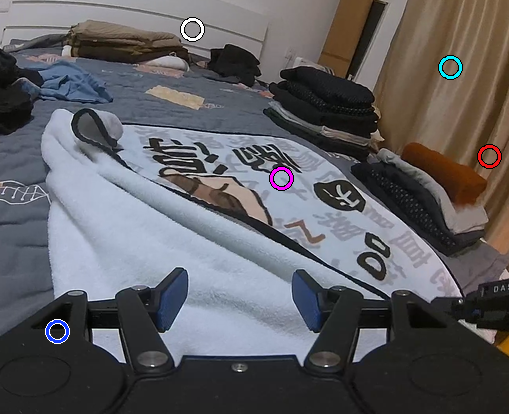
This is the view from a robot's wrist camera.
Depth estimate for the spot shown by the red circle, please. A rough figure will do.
~44 in
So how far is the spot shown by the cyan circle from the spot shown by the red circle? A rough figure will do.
~22 in
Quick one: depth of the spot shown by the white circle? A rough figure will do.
~62 in
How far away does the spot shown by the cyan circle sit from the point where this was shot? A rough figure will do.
~49 in
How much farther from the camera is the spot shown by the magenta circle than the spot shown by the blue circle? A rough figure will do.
~19 in
